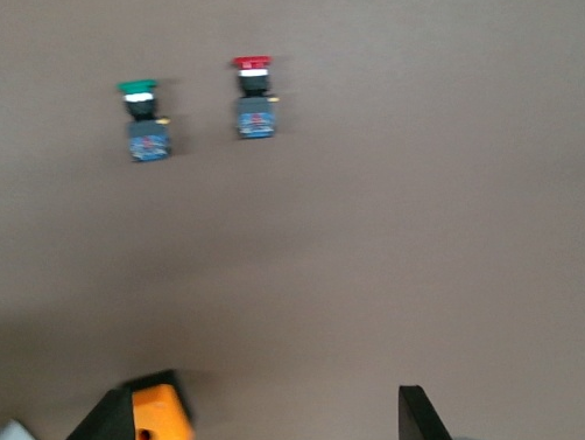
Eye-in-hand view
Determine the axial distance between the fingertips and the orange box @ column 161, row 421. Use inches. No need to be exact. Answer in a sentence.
The gripper's remaining advance to be level with the orange box @ column 161, row 421 is 12 inches.

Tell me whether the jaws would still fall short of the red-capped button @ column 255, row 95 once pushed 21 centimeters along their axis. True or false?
true

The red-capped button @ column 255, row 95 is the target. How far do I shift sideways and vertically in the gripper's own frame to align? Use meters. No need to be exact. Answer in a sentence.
In the gripper frame, pointing the fingers straight at the red-capped button @ column 255, row 95 calls for a shift of 0.03 meters to the left and 0.16 meters up.

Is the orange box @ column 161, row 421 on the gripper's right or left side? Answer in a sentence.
Compared with the jaws, the orange box @ column 161, row 421 is off to the left.

